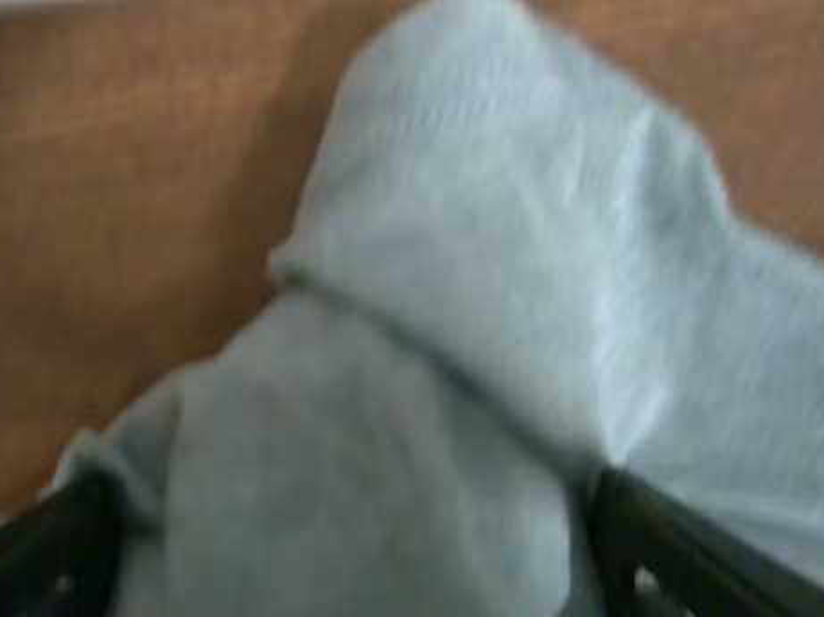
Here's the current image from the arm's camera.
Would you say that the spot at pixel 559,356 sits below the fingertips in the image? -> No.
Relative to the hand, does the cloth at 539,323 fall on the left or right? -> It's right for the cloth at 539,323.
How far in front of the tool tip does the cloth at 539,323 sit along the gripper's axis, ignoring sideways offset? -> The cloth at 539,323: 14 millimeters.
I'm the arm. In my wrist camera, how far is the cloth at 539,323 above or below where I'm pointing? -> 25 millimeters up relative to the gripper axis.
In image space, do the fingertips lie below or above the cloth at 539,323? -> In the picture, the fingertips are below the cloth at 539,323.
